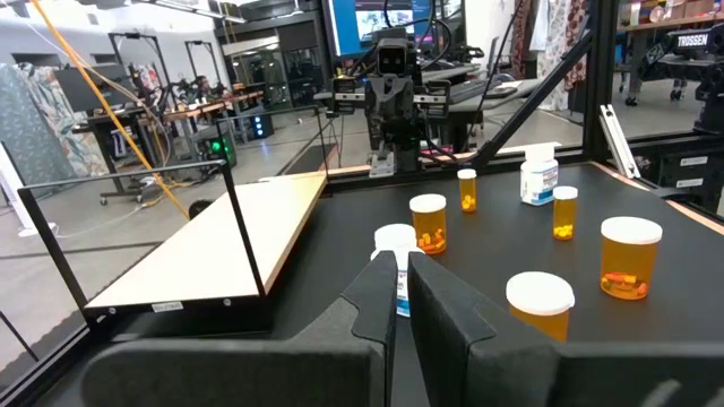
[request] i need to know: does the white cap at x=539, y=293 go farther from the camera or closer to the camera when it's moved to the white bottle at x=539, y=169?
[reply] farther
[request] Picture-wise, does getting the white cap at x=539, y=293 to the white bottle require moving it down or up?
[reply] up
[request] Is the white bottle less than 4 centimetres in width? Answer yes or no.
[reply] no
